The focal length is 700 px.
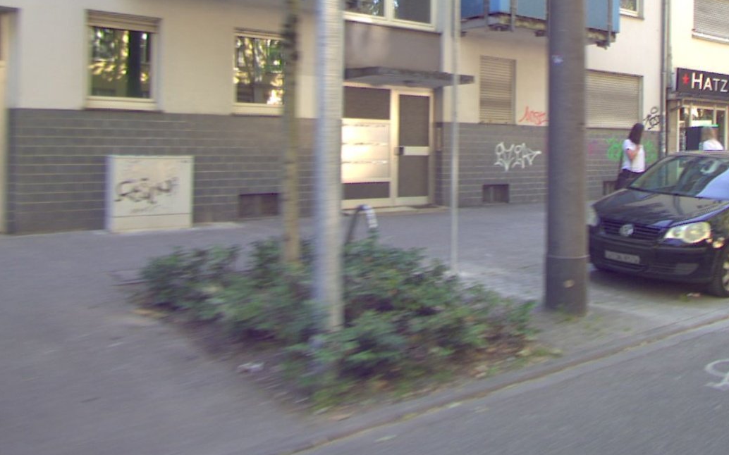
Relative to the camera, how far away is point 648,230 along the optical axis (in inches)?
281

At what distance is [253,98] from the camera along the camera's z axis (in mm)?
14141

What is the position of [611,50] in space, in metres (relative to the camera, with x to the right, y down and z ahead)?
(6.06, -4.15, 16.43)

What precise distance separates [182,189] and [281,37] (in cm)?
303

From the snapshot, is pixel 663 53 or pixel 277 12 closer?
pixel 277 12

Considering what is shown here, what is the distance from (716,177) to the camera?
27.8 feet

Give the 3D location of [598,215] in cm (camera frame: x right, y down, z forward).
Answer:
(261, -12, 767)

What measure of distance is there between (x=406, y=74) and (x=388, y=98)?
1.31 metres

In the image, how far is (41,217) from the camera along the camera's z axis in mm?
9923

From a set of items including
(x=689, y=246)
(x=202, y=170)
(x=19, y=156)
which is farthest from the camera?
(x=202, y=170)

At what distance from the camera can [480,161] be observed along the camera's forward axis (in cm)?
1431

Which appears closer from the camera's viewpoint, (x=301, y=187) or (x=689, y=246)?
(x=689, y=246)

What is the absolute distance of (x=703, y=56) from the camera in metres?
18.7

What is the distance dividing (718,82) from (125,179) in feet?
51.9

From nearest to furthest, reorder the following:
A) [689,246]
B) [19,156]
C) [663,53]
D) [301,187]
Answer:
[689,246] < [19,156] < [301,187] < [663,53]

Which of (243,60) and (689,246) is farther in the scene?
(243,60)

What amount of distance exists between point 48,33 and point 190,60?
198cm

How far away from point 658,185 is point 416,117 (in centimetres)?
653

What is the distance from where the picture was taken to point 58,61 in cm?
982

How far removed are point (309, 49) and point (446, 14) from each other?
3.22 meters

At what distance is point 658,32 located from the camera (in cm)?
1745

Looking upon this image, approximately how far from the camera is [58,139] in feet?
32.6

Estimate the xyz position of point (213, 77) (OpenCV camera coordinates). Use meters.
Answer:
(-2.33, -2.24, 10.88)
